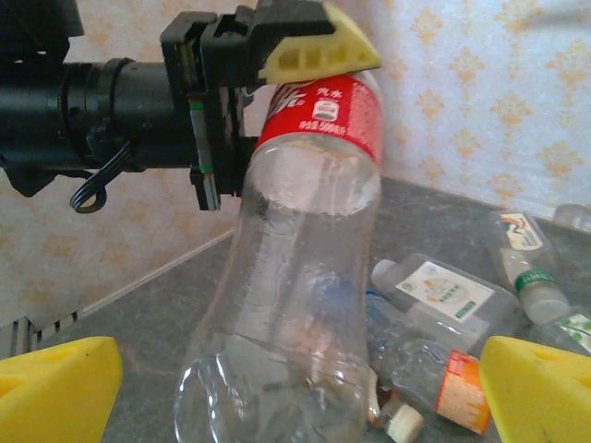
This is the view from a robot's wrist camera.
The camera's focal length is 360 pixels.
Distance from the claw tips to the white label near <456, 295> is estimated at 34.8cm.
